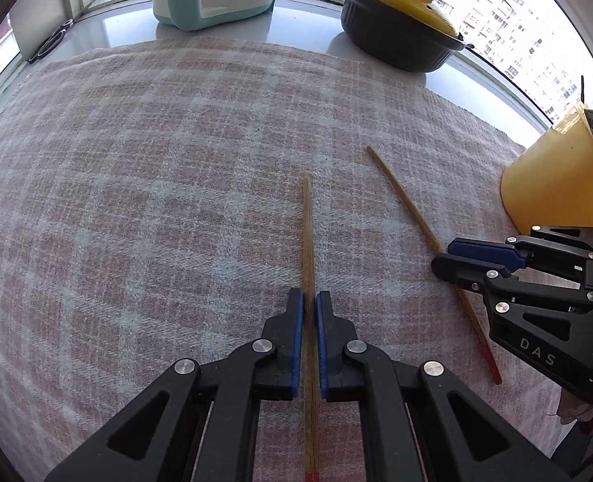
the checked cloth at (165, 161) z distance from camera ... 5 inches
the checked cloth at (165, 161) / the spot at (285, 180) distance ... 3 inches
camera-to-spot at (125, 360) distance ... 4 inches
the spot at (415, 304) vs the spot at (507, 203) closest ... the spot at (415, 304)
